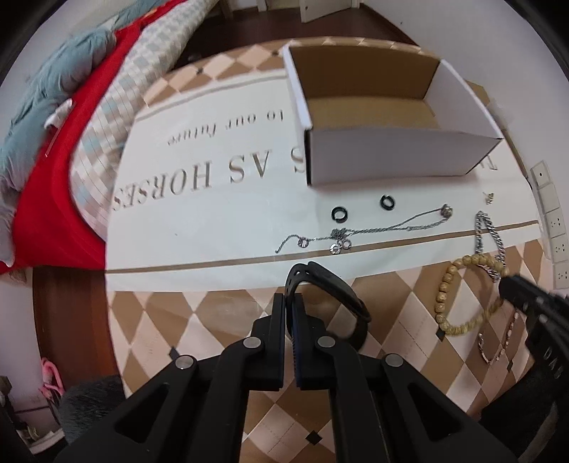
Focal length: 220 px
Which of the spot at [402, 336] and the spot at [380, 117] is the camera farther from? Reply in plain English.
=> Ranking the spot at [402, 336] and the spot at [380, 117] by depth, the farther comes out as the spot at [380, 117].
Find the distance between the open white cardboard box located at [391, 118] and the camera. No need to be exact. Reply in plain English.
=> The open white cardboard box located at [391, 118] lies at roughly 19 centimeters from the camera.
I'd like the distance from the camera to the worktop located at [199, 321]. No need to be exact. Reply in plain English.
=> The estimated depth of the worktop located at [199, 321] from the camera is 17 centimeters.
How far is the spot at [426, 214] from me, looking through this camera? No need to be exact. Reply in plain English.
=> Seen from the camera, the spot at [426, 214] lies at a depth of 17 centimeters.
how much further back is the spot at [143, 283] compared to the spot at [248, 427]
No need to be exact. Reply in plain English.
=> The range offset of the spot at [143, 283] beyond the spot at [248, 427] is 4 centimeters.
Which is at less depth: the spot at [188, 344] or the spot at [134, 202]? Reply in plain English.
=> Out of the spot at [188, 344] and the spot at [134, 202], closest to the camera is the spot at [188, 344].
